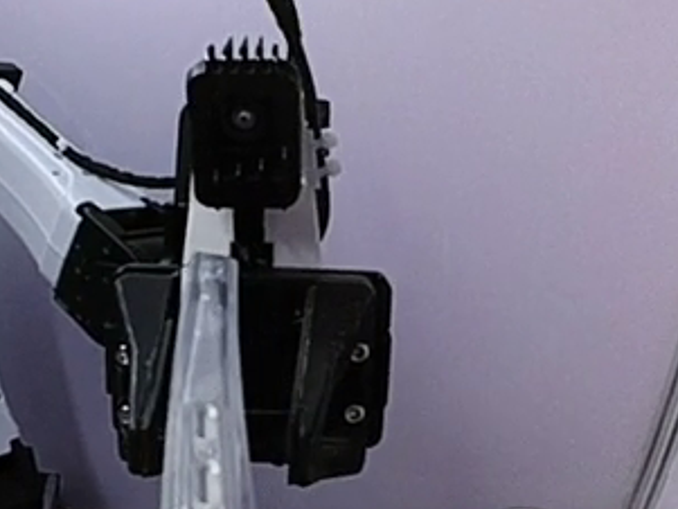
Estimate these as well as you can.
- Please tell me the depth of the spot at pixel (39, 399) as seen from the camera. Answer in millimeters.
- Close to 706 millimeters.
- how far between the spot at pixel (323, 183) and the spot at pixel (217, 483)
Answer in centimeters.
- Looks like 26.4 centimeters.
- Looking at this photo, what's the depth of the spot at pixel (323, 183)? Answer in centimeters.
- Its depth is about 34.1 centimeters.
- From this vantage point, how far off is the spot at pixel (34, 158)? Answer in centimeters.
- Close to 41.0 centimeters.
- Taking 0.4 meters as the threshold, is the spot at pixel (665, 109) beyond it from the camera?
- Yes
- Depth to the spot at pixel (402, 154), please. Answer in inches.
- Approximately 29.4 inches.
